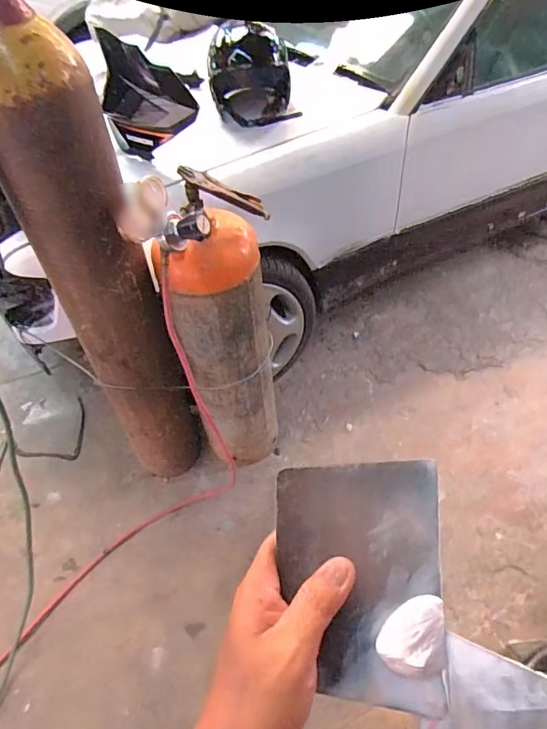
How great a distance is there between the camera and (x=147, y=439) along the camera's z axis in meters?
1.456

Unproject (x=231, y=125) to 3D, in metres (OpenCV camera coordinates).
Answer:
(-0.131, -0.744, 1.445)

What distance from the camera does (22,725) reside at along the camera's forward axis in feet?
4.069

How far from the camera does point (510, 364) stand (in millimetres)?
1887

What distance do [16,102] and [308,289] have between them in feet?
3.510

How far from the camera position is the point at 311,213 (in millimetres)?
1583

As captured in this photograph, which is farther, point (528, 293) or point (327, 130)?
point (528, 293)

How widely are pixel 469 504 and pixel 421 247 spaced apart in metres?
1.170

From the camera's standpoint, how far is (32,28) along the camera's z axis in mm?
708

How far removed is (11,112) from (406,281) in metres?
1.812

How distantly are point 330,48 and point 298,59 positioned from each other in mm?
115

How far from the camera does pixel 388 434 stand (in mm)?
1670

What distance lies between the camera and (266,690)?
0.242 metres

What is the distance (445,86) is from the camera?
5.029 feet

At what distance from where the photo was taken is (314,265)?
1599 millimetres

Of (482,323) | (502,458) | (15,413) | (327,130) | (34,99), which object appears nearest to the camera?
(34,99)

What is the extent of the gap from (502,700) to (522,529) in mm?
1373

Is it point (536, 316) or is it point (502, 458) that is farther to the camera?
point (536, 316)

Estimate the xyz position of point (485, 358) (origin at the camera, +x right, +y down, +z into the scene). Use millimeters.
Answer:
(867, -25, 1902)

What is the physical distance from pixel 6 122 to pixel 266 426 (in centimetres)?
108.9

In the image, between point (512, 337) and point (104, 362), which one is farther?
point (512, 337)

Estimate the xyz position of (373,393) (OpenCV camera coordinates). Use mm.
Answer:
(396, 114, 1842)

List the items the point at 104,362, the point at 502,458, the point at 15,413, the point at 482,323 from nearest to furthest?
the point at 104,362
the point at 502,458
the point at 15,413
the point at 482,323
